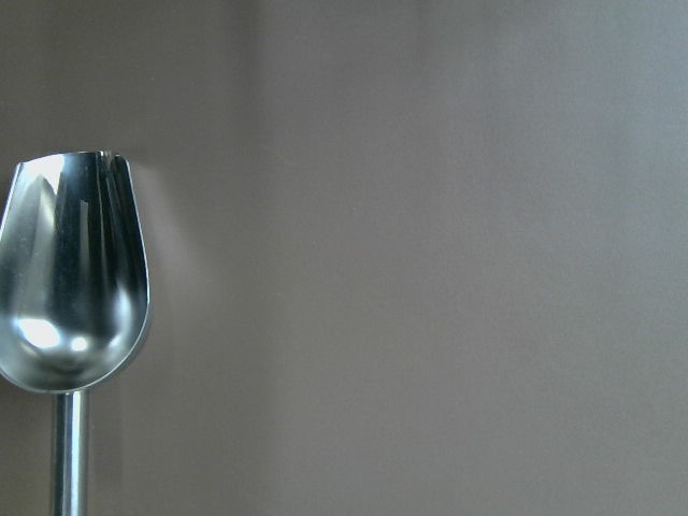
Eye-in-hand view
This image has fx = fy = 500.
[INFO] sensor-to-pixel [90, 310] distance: 302 millimetres
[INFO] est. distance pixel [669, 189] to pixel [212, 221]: 292 millimetres
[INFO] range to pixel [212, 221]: 320 millimetres
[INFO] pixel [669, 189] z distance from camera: 314 millimetres
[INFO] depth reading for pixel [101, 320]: 301 millimetres
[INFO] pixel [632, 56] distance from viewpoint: 314 millimetres
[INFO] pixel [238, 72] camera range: 319 millimetres
